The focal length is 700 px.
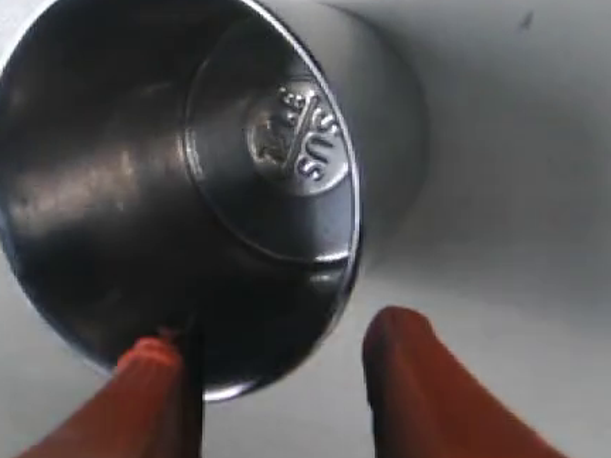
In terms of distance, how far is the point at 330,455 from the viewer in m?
0.227

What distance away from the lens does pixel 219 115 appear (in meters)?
0.205

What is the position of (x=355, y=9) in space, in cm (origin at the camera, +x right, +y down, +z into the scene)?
(1.4, -6.1, 19.0)

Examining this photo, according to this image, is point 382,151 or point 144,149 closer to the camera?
point 382,151

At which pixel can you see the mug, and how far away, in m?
(171, 166), 0.201 m

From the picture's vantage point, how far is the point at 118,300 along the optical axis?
0.538 ft

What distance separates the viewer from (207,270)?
0.628ft

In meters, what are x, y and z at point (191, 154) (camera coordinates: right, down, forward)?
(-0.034, -0.022, 0.208)

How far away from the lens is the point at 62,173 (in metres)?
0.164

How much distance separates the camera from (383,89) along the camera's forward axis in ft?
0.505

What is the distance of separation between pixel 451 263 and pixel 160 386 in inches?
4.87

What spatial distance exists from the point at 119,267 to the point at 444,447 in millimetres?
111

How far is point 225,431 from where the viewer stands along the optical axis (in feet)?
0.786

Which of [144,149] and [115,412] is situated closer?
[115,412]

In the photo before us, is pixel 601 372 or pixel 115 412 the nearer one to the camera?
pixel 115 412

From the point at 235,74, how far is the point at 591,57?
0.096 m

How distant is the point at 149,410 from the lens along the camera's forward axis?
8.4 cm

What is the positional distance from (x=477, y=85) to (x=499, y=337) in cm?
7.0
